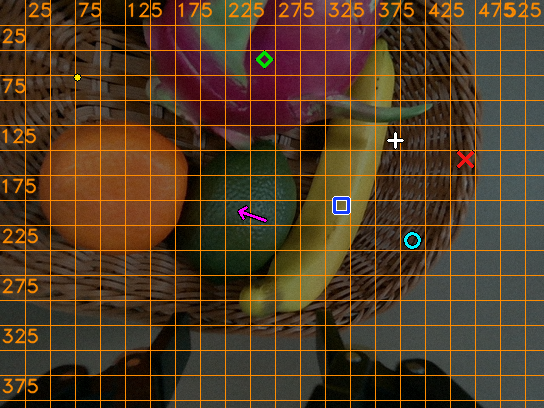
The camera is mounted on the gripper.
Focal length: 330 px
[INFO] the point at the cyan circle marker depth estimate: 235 mm
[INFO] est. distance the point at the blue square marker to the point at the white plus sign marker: 90 mm
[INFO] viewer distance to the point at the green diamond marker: 134 mm
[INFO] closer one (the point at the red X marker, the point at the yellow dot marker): The point at the yellow dot marker
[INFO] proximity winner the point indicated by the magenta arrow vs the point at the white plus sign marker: The point indicated by the magenta arrow
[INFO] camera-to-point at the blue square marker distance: 209 mm
